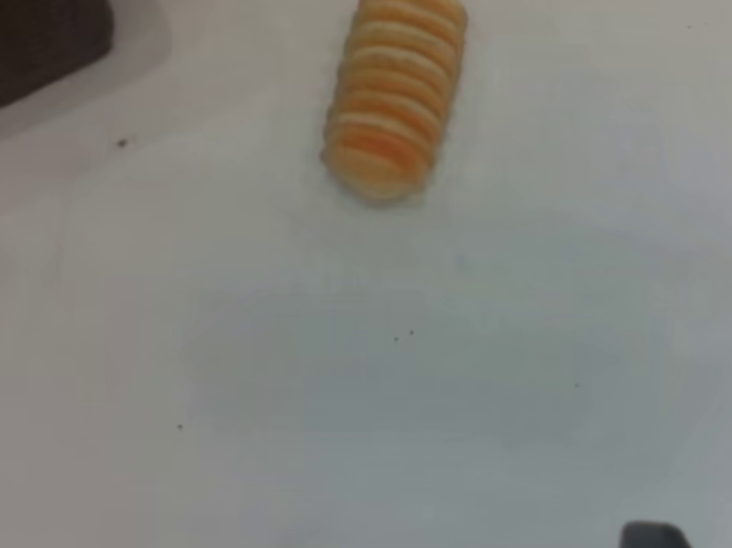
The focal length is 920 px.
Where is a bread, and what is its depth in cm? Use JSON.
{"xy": [405, 46], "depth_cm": 50.5}
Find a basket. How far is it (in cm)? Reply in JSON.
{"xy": [40, 32], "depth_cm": 48.8}
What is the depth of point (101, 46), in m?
0.53
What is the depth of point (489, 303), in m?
0.48
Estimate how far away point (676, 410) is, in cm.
46.4
